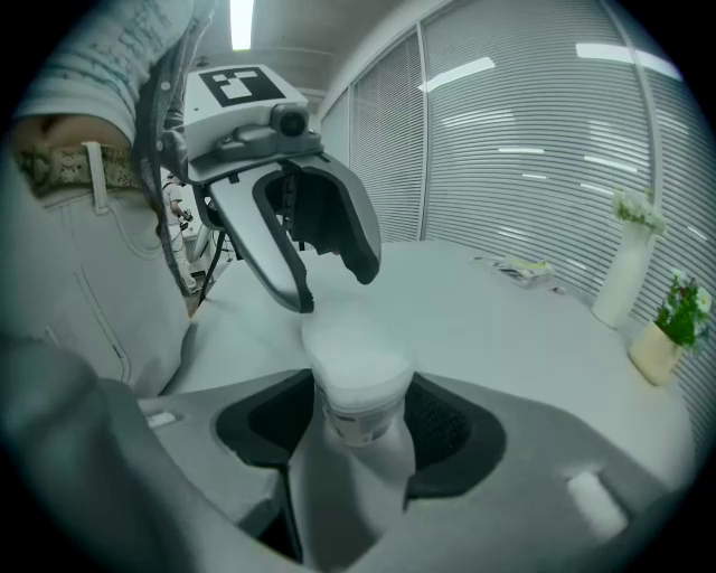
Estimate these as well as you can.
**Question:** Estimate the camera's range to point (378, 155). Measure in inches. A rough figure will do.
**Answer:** 50in

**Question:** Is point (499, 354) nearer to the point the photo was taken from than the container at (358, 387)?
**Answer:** no

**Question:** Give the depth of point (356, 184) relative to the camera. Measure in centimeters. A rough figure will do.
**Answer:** 12cm

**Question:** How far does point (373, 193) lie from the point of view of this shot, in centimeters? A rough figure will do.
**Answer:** 147cm

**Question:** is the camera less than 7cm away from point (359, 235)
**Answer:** no

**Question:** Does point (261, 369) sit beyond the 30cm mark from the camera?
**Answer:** no

